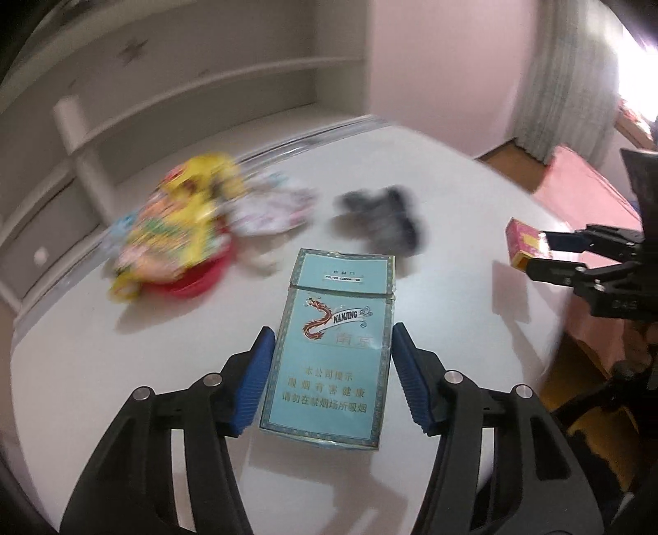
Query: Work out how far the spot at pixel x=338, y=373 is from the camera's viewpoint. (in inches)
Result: 3.9
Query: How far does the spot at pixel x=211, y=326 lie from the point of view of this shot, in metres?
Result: 0.167
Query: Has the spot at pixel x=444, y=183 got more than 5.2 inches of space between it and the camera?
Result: yes
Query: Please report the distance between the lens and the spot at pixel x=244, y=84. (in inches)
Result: 14.5
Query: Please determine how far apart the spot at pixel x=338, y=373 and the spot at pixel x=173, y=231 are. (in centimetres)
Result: 15.8
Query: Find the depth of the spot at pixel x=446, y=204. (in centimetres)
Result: 25.5
